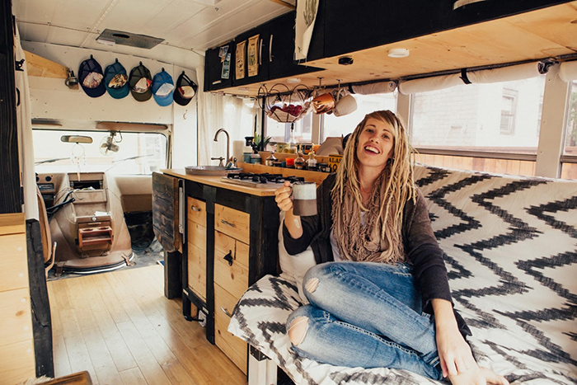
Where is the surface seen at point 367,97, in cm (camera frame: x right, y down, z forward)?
(66, -80, 327)

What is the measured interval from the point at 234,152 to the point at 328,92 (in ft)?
4.21

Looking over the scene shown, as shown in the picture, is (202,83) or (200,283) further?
(202,83)

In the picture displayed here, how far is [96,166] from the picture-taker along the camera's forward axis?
468cm

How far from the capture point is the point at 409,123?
289cm

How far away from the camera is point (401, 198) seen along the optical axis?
175 centimetres

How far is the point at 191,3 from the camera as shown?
109 inches

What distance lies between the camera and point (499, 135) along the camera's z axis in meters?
2.38

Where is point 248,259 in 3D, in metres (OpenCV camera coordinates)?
(-0.22, 0.38, 2.18)

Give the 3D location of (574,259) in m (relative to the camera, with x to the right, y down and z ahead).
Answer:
(1.10, 0.26, 1.50)

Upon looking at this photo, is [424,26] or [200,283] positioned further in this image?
[200,283]

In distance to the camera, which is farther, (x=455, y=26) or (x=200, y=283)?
(x=200, y=283)

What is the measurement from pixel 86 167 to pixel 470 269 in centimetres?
440

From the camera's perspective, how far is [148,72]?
4.54m

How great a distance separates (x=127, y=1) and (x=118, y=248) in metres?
2.55

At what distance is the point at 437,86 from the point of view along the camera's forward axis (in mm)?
2457

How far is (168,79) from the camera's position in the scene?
4656 mm

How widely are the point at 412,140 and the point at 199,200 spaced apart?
5.36ft

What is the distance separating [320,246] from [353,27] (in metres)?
1.17

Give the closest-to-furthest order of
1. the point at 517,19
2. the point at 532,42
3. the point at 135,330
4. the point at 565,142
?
1. the point at 517,19
2. the point at 532,42
3. the point at 565,142
4. the point at 135,330

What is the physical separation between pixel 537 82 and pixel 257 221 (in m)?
1.75

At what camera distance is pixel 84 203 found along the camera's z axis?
4.14m

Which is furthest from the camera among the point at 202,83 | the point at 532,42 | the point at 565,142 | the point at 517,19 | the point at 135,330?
the point at 202,83
